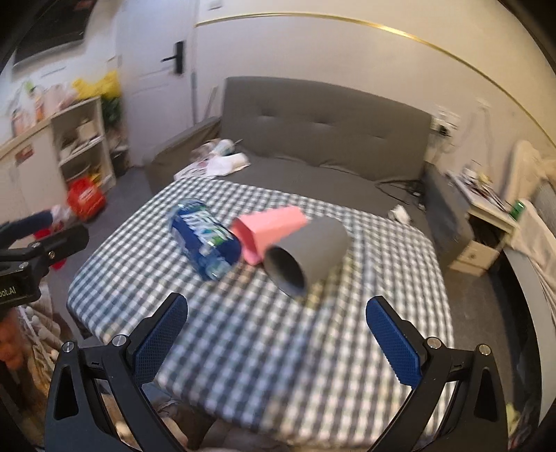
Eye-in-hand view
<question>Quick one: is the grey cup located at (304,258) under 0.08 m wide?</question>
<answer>Yes.</answer>
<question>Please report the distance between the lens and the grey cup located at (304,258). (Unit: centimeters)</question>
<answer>22.3 cm.</answer>
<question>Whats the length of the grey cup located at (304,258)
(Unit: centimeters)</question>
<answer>11.7 cm.</answer>
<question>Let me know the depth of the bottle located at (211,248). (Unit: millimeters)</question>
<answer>226 mm.</answer>
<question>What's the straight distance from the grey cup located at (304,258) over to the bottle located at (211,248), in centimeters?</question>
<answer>10.1 cm.</answer>
